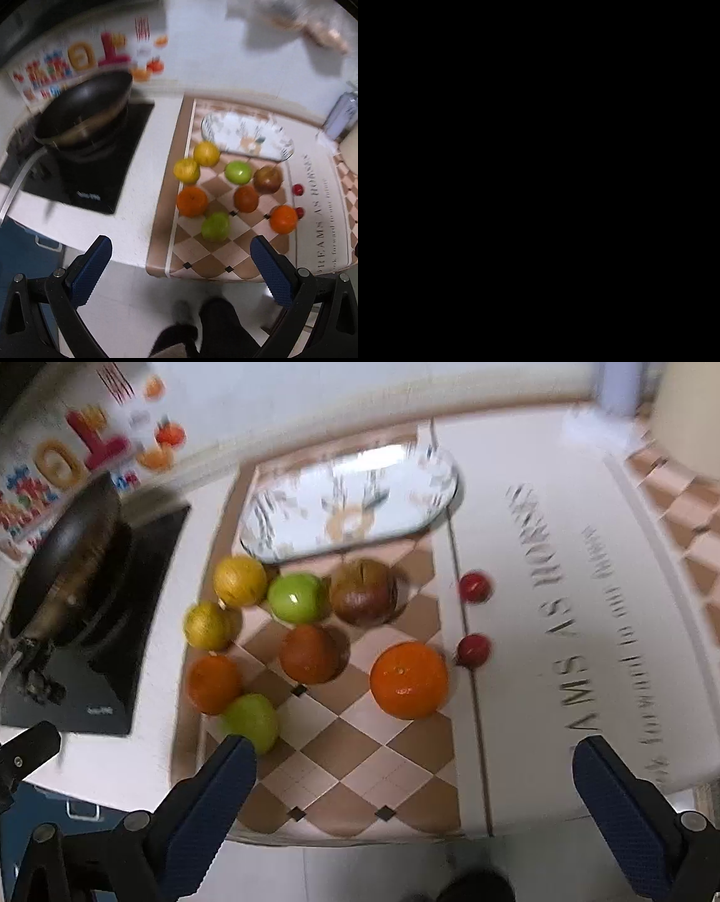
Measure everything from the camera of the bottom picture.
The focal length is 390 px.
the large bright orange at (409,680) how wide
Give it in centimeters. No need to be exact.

approximately 6 centimeters

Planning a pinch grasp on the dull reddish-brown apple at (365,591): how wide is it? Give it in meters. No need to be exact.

approximately 0.06 meters

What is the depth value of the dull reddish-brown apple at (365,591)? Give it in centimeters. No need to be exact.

approximately 35 centimeters

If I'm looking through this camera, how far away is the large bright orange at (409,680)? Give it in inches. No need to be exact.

approximately 12 inches

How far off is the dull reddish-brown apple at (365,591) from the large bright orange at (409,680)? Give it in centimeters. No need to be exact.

approximately 10 centimeters

